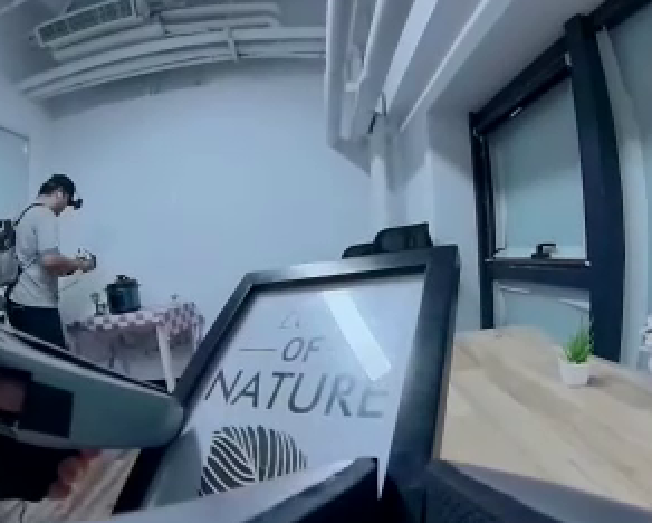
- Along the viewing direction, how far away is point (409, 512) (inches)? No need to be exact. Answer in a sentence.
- From the viewpoint of this photo, point (409, 512) is 4 in away.
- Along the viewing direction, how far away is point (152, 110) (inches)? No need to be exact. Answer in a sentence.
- From the viewpoint of this photo, point (152, 110) is 115 in away.
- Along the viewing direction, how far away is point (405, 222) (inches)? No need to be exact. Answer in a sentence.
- From the viewpoint of this photo, point (405, 222) is 98 in away.
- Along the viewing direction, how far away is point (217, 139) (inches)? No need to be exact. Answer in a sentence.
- From the viewpoint of this photo, point (217, 139) is 114 in away.
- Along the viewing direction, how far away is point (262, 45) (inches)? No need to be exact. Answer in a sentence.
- From the viewpoint of this photo, point (262, 45) is 100 in away.
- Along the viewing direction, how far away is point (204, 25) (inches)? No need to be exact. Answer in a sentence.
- From the viewpoint of this photo, point (204, 25) is 94 in away.
